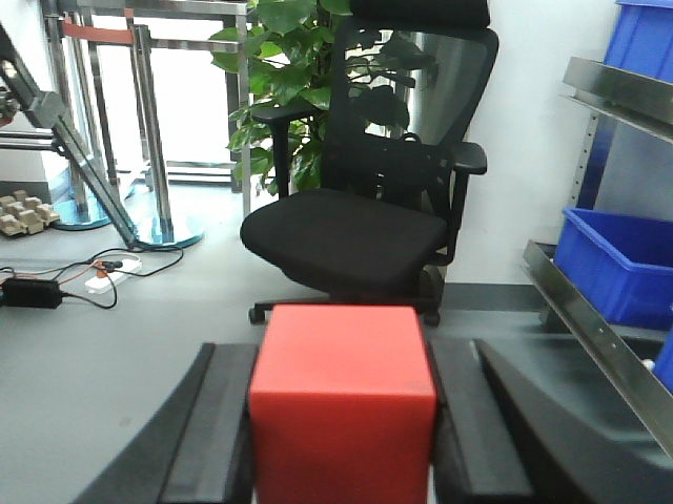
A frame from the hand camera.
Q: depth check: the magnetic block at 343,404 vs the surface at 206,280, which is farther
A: I'd go with the surface at 206,280.
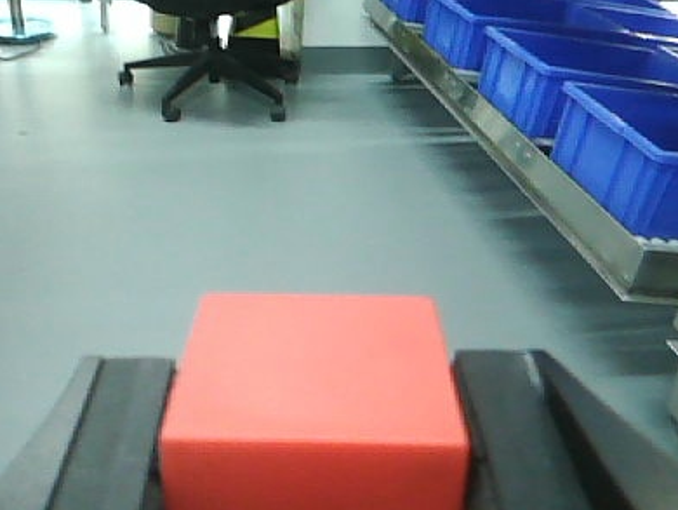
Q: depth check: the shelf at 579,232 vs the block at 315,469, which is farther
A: I'd go with the shelf.
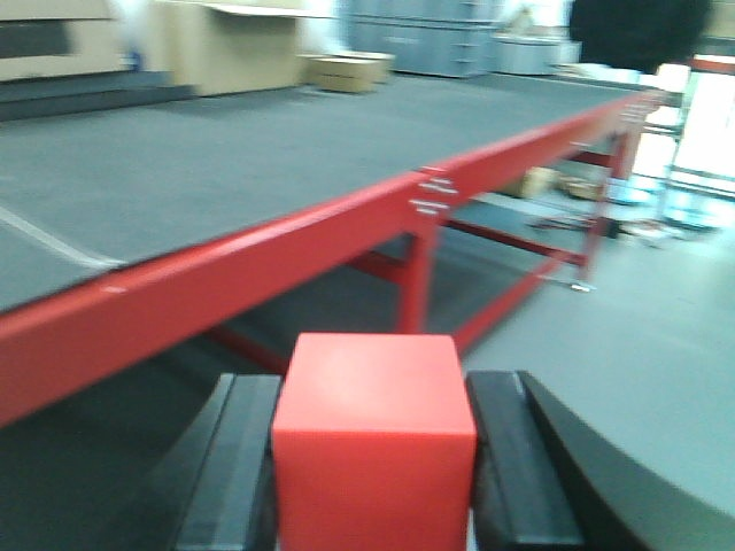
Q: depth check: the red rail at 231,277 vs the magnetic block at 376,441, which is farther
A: I'd go with the red rail.
